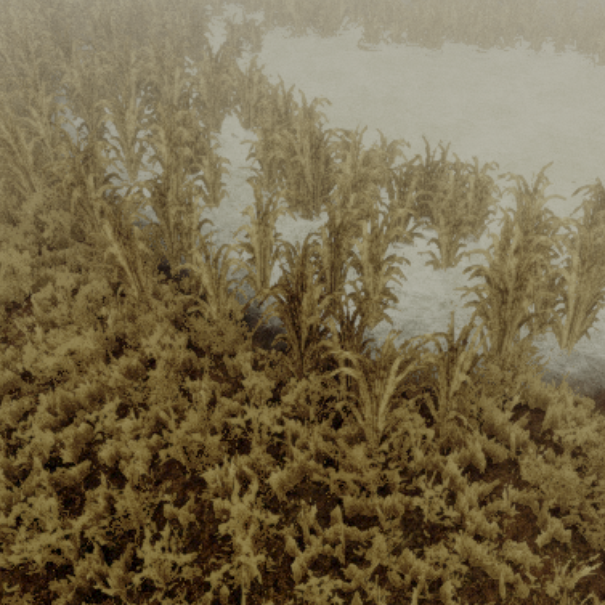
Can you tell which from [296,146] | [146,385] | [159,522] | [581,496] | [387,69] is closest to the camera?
[581,496]

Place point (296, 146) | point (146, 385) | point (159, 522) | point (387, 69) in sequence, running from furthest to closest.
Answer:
point (387, 69)
point (296, 146)
point (146, 385)
point (159, 522)

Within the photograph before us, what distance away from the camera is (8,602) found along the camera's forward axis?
14.7 feet

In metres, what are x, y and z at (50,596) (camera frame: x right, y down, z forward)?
(-2.06, 2.43, 4.92)

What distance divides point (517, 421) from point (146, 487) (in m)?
3.75

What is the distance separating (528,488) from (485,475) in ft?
1.41

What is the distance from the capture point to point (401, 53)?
55.7 feet

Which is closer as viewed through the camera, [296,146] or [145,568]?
[145,568]

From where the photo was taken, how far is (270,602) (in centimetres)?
443

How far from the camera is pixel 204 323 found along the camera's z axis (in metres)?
6.57

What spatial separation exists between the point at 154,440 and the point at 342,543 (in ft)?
7.11

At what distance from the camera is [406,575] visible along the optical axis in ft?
14.6

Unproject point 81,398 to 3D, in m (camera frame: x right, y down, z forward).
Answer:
(-2.32, 0.99, 6.02)

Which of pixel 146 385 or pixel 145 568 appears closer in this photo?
pixel 145 568

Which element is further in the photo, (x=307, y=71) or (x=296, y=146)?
(x=307, y=71)

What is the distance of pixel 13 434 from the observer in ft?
18.5

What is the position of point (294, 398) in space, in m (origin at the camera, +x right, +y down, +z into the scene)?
(-0.05, 0.99, 5.63)

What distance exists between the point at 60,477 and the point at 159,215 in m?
3.37

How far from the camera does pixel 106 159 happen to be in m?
7.80

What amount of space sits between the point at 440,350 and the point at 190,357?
313 centimetres

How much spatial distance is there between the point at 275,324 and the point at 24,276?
3446 mm

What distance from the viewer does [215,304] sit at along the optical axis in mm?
6651

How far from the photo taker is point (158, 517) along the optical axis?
5.30 metres
